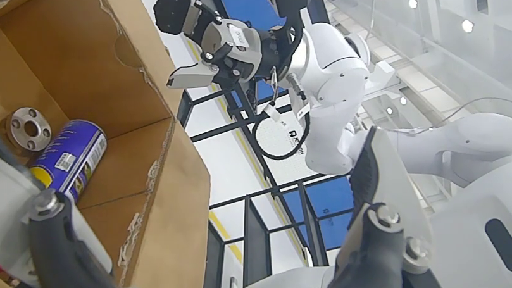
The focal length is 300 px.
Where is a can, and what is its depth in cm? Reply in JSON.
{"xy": [66, 164], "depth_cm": 32.6}
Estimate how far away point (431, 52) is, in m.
5.055
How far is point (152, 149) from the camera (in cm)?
38.4
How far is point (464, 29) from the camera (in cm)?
447.9
